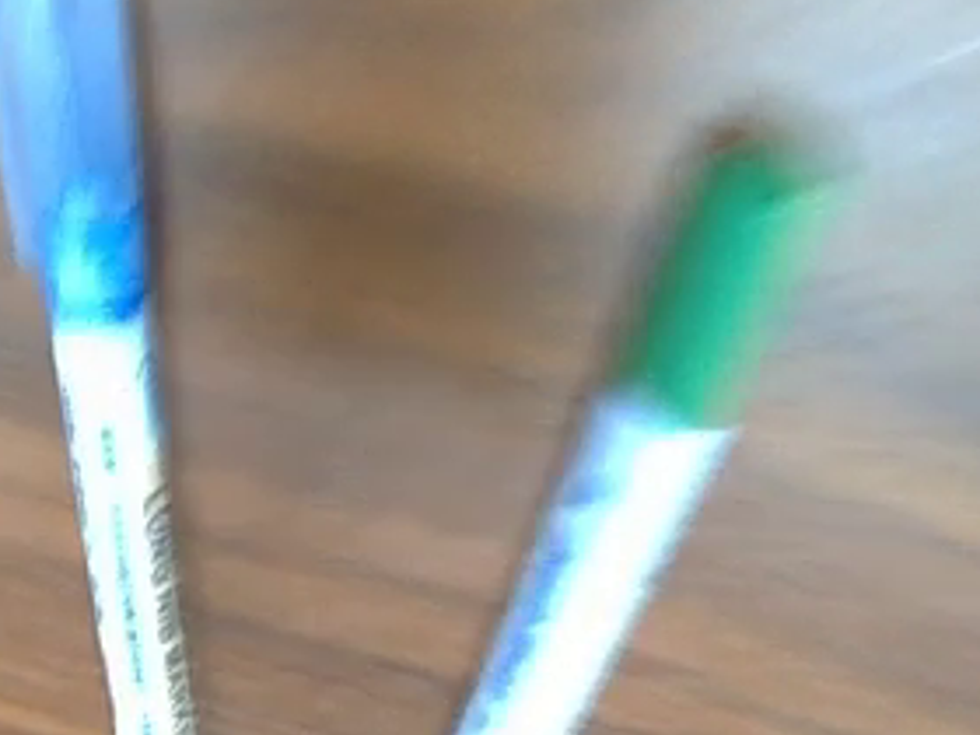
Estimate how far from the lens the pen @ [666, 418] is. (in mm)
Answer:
~159 millimeters.
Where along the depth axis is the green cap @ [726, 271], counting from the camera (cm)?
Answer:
~15 centimeters.
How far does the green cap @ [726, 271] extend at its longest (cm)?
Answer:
~3 centimeters.
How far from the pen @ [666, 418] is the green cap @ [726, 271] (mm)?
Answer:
~18 millimeters.
